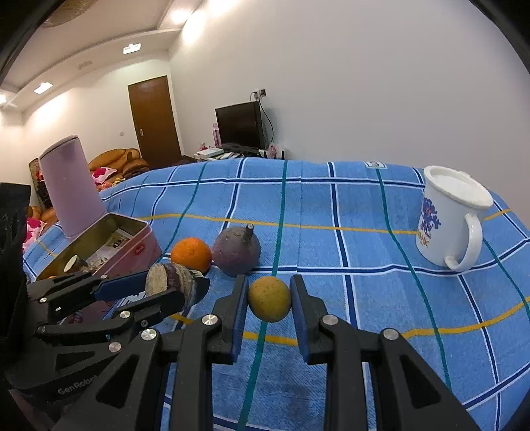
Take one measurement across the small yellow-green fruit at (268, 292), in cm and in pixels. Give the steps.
Actual span ≈ 2.7 cm
Opposite edges: (267, 275), (272, 323)
Span in pixels = √((272 - 267)² + (323 - 275)²) = 48 px
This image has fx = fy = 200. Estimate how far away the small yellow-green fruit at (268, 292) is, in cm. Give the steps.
Depth = focal length · actual span / span in pixels = 200 · 2.7 / 48 = 11.2 cm
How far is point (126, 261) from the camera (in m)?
0.20
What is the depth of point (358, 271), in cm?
19.0
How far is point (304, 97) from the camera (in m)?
1.24
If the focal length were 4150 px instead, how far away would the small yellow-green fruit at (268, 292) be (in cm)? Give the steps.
Depth = focal length · actual span / span in pixels = 4150 · 2.7 / 48 = 233.4 cm
